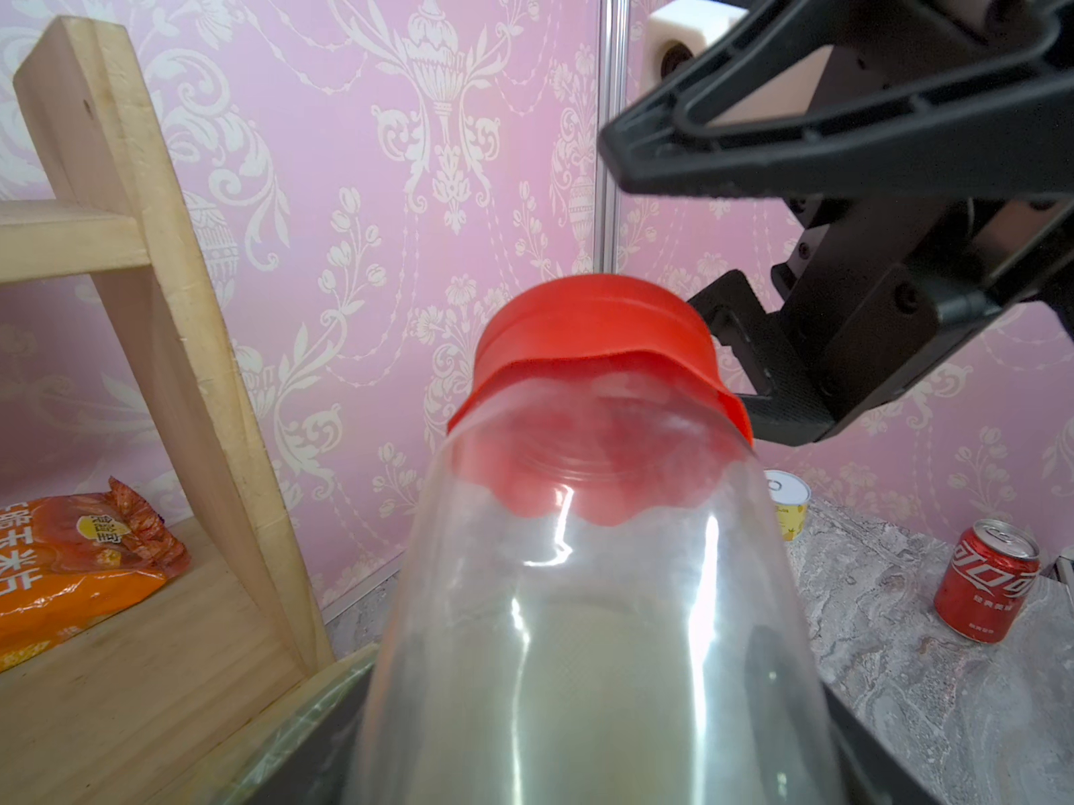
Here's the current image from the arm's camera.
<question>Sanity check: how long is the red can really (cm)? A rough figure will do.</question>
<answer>12</answer>
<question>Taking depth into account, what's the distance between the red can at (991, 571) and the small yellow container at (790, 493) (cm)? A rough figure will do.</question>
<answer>22</answer>
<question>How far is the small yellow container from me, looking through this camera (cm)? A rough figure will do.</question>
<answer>63</answer>
